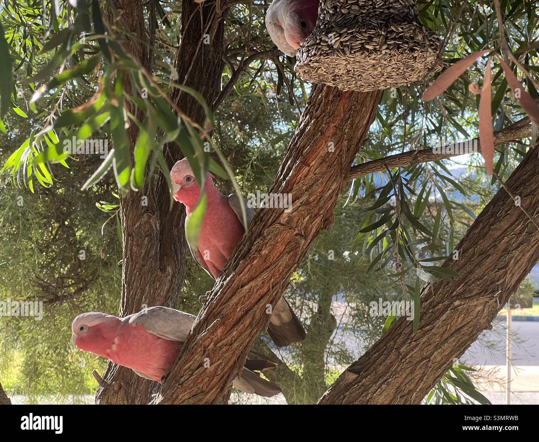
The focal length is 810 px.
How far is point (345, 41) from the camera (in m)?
0.932
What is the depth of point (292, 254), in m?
1.112
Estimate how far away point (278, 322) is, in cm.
127.6
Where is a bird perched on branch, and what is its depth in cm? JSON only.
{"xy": [154, 344], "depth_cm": 121.1}
